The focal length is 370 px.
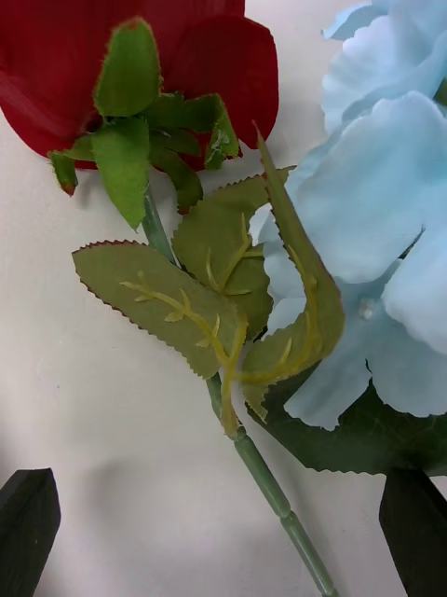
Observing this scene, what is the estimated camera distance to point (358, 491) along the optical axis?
128 mm

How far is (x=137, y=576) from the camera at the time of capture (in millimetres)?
124

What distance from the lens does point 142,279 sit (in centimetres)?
10.5

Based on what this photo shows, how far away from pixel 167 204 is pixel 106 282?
0.137 feet

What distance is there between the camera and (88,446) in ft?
0.417

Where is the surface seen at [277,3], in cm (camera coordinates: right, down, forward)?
(2.1, -11.4, 13.9)

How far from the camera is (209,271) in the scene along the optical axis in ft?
0.391

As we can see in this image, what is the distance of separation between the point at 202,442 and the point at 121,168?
9.3 centimetres

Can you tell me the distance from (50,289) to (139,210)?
5.7 centimetres

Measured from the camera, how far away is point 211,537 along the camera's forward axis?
126 millimetres

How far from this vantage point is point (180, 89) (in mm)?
103

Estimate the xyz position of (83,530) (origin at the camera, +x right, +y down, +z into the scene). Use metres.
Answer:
(-0.048, 0.080, 0.125)

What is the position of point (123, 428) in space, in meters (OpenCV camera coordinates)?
(-0.034, 0.046, 0.128)

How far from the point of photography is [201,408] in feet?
0.422

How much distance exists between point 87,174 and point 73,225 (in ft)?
0.063

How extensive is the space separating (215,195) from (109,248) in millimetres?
40

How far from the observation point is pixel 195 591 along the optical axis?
12.5 centimetres
